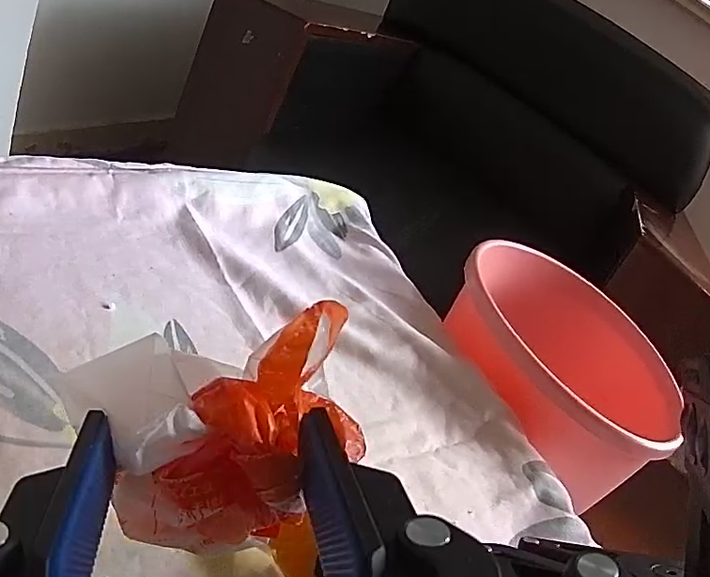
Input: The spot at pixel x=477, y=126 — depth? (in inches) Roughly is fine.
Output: Around 46in.
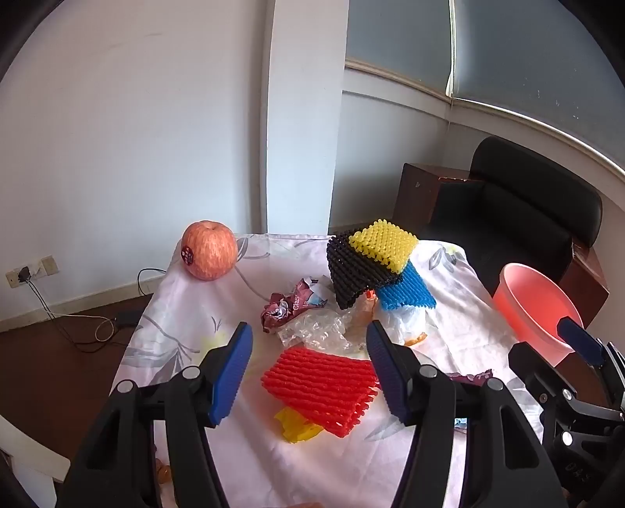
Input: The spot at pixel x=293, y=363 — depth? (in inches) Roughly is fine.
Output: Around 8in.
